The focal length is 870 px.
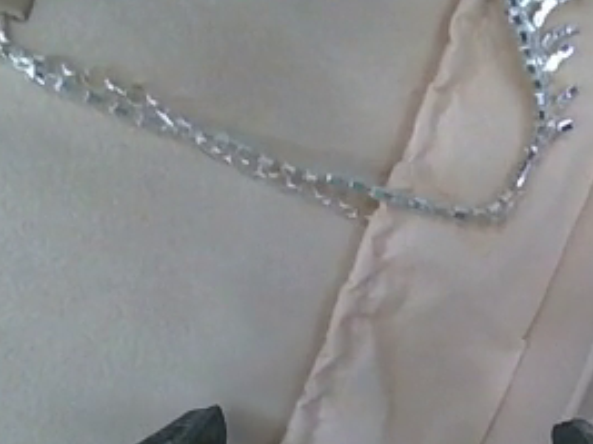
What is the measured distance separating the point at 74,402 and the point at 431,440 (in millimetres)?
74

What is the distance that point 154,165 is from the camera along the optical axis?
0.137 meters

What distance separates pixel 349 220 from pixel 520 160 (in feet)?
0.115

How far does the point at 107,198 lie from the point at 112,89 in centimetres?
1.6

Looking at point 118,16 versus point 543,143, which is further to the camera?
point 543,143

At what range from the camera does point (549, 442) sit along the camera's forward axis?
0.173m

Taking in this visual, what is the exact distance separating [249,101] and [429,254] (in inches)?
1.75

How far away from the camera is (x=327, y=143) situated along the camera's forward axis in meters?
0.151

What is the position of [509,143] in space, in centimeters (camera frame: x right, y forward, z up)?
(4.0, 16.1, 1.5)

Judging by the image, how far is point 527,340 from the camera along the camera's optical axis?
0.595ft

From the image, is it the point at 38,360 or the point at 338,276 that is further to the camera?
the point at 338,276

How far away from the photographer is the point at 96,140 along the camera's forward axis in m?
0.132

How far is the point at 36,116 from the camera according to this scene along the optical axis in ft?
0.417

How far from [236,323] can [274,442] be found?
27 millimetres

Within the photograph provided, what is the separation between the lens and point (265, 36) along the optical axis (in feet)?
0.462

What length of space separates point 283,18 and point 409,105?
2.9cm

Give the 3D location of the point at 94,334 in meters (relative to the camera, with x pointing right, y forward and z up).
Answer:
(-0.032, 0.140, -0.018)

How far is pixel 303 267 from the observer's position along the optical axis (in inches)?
6.13

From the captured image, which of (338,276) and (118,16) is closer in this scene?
(118,16)

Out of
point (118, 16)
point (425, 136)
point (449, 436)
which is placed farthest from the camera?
point (449, 436)

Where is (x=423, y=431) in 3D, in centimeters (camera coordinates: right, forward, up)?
(2.6, 17.3, -4.3)

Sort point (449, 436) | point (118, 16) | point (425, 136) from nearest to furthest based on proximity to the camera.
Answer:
point (118, 16) < point (425, 136) < point (449, 436)

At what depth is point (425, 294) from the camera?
0.539 ft
